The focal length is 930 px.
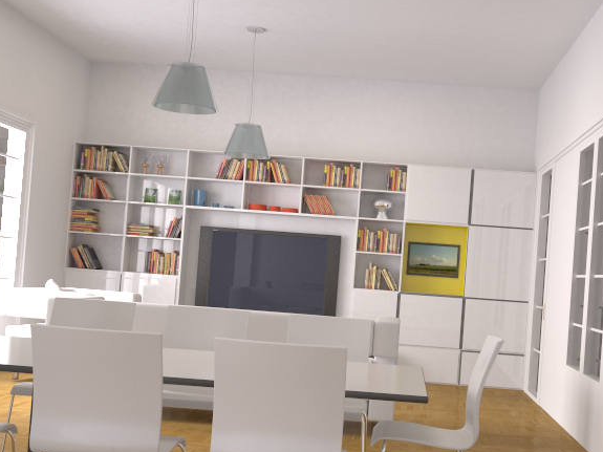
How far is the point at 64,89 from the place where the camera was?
1065 centimetres

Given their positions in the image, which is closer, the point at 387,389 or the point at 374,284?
the point at 387,389

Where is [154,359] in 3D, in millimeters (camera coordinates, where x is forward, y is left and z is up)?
(3357, 521, -476)

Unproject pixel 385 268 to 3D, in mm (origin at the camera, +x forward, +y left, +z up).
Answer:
(10625, -965, -494)

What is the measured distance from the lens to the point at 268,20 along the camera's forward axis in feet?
29.0

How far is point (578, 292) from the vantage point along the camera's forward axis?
773 centimetres

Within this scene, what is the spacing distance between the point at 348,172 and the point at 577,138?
3.39 metres

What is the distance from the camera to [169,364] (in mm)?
4195

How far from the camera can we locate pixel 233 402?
11.0 ft

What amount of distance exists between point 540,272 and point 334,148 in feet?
9.38

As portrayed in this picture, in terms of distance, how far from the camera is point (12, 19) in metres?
9.22

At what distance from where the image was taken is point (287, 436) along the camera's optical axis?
332 centimetres

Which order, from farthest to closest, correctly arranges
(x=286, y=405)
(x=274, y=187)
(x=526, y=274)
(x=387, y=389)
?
(x=274, y=187) > (x=526, y=274) > (x=387, y=389) > (x=286, y=405)

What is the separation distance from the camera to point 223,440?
336cm

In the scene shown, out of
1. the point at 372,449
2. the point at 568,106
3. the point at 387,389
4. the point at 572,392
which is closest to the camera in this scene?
the point at 387,389

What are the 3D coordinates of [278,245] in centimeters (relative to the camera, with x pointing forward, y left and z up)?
(1094, 26, -24)

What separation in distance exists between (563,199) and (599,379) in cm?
236

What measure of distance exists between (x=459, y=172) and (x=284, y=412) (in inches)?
298

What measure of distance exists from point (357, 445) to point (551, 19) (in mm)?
4066

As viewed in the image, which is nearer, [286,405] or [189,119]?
[286,405]

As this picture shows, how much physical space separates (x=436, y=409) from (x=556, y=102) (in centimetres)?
345

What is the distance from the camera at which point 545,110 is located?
1020 cm

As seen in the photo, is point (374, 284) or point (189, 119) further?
point (189, 119)
